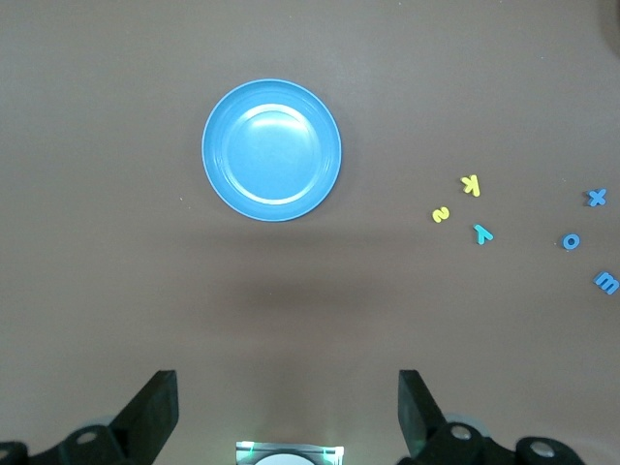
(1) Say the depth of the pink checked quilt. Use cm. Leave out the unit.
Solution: not found
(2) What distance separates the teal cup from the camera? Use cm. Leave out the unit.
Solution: not in view
(3) Point to a blue plate, then give the depth in cm.
Solution: <272, 149>, 55.0 cm
(4) What is the distance between the camera and point <461, 41>? Use cm. Leave out the unit.
Solution: 51.9
